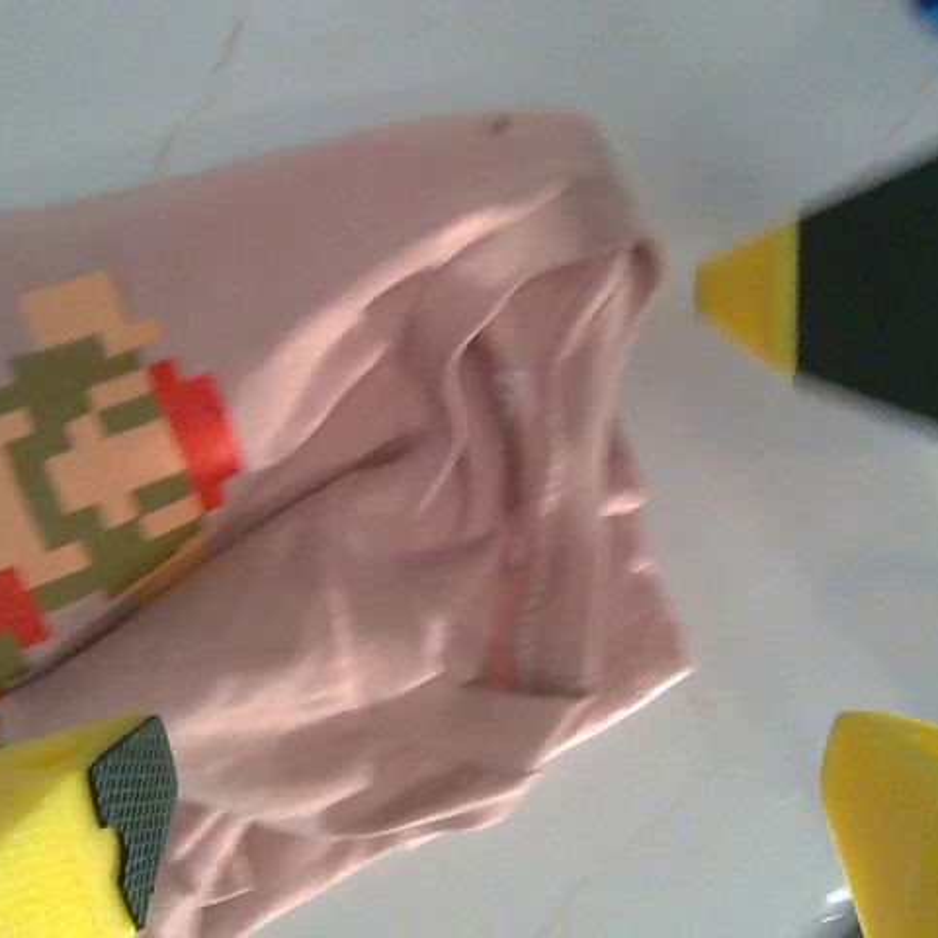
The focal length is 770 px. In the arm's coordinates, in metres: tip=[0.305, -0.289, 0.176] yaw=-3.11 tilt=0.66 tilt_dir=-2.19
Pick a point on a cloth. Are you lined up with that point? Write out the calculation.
Cloth: at (301, 382)
Where the gripper would land if lowered vertically: (307, 628)
Offset right in the image ≈ 0.000 m
Offset up in the image ≈ 0.064 m
Image right, in the arm's axes = (cos(yaw), sin(yaw)) = (cos(-3.11), sin(-3.11)) = (-1.000, -0.032)
Image up, in the arm's axes = (-sin(yaw), cos(yaw)) = (0.032, -1.000)
Move = offset right × image right + offset up × image up = 0.000 × (-1.000, -0.032) + 0.064 × (0.032, -1.000) = (0.002, -0.064) m
Target = tip + move = (0.305, -0.289) + (0.002, -0.064) = (0.307, -0.353) m
Distance to move = √(0.002² + (-0.064)²) = 0.064 m
Lined up (within 0.02 m)? 0.064 ≥ 0.02, so no
